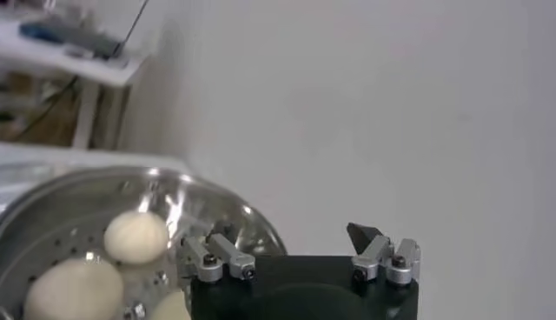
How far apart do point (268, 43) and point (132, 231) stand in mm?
546

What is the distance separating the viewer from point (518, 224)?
0.332 metres

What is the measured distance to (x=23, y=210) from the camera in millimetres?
289

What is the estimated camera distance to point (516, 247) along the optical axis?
1.088ft

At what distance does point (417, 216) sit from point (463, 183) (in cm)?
8.0

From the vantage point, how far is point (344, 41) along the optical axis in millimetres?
536

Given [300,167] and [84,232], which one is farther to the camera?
[300,167]

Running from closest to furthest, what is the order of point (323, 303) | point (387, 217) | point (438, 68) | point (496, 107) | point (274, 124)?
point (323, 303) → point (496, 107) → point (438, 68) → point (387, 217) → point (274, 124)

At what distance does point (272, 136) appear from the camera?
692 millimetres

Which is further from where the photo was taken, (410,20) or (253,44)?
(253,44)

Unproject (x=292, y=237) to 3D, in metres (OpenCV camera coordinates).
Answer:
(0.024, 0.161, 0.626)

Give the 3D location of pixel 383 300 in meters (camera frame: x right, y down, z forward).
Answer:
(0.049, 0.065, 0.137)

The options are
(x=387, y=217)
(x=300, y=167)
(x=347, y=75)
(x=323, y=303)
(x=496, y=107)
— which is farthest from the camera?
(x=300, y=167)

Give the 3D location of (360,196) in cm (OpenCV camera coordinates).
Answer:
(13.7, 5.6, 49.6)

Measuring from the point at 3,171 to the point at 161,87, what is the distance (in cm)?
87.1

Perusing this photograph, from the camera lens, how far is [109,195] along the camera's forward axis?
16.02 inches

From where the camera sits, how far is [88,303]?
0.917 feet

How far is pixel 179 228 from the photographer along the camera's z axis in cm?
44.9

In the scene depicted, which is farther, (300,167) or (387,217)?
(300,167)

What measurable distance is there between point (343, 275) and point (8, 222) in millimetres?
311

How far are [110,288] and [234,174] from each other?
528 mm

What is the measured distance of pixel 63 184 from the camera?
34.4 cm

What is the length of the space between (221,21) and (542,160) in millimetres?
890
